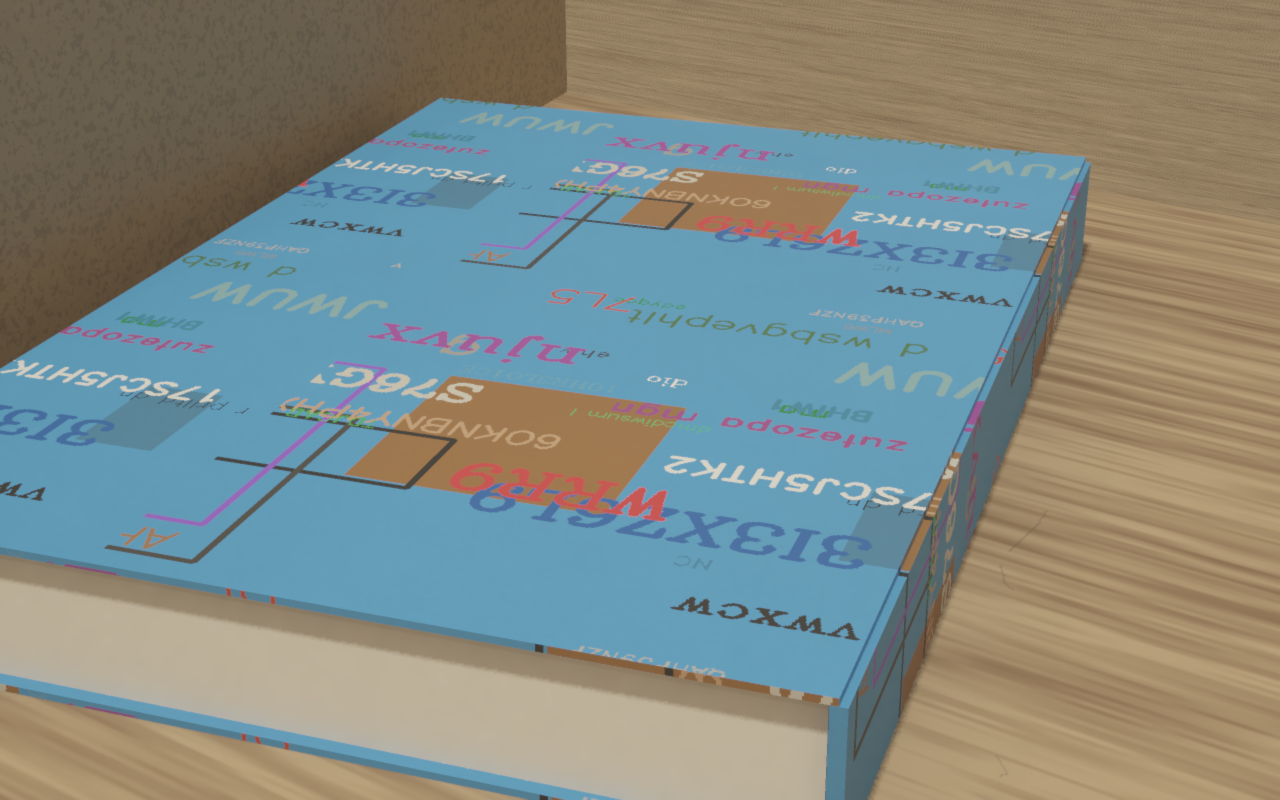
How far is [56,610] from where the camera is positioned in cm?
23.0

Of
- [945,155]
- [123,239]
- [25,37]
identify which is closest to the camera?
[25,37]

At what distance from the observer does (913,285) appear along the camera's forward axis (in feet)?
0.992

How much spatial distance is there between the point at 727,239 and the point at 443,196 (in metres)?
0.055

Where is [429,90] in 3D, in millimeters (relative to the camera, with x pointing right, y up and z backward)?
(-45, 67, -418)

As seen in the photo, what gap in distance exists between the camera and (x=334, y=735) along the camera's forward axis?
0.731 feet

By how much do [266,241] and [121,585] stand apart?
0.357 feet

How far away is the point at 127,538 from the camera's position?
228 mm

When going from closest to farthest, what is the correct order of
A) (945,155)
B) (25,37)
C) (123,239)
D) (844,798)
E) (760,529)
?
1. (844,798)
2. (760,529)
3. (25,37)
4. (123,239)
5. (945,155)

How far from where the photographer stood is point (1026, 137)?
8.520 feet

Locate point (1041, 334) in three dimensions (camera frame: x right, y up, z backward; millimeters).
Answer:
(67, 11, -321)

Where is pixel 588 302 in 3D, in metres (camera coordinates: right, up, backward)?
(-0.008, 0.015, -0.296)

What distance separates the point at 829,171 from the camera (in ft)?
1.168

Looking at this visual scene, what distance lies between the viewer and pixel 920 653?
0.782ft

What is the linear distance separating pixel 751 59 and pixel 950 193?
2.686 meters

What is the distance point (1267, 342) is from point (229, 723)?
195mm

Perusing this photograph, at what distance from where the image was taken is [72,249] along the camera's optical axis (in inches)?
12.44

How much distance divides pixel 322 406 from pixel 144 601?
0.150ft

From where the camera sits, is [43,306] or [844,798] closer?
[844,798]

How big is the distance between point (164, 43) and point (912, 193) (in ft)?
0.434

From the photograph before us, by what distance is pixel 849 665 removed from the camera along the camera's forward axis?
0.661 feet

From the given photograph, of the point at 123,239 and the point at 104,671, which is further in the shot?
the point at 123,239

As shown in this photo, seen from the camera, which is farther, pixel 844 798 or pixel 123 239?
pixel 123 239
